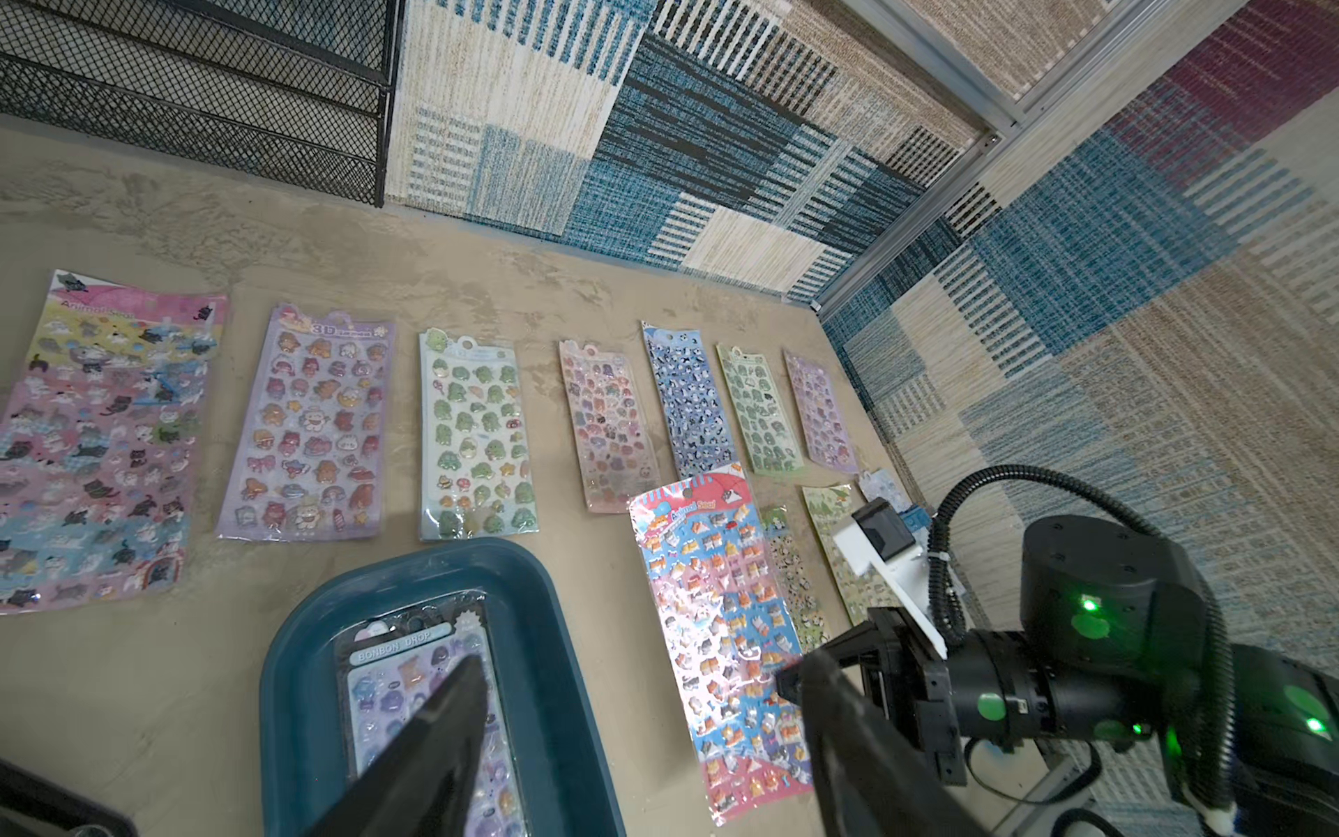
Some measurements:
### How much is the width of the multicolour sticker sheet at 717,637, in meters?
0.097m

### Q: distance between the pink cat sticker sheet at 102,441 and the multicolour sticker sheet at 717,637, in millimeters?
430mm

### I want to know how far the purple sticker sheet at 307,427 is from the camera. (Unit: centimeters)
36.5cm

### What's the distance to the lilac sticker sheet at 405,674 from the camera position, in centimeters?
32.0cm

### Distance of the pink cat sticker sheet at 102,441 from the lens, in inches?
11.8in

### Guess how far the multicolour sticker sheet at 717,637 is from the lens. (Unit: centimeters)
35.1cm

